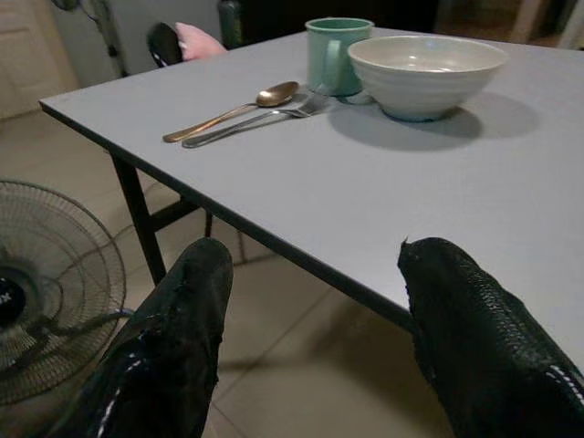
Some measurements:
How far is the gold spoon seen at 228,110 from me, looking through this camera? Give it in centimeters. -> About 42.6 cm.
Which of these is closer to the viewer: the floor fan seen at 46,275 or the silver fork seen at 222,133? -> The nearer one is the silver fork.
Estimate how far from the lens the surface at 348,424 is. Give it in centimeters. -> Close to 77.9 cm.
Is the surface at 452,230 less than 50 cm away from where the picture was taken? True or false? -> True.
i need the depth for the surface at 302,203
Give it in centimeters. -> 27.9 cm, roughly.
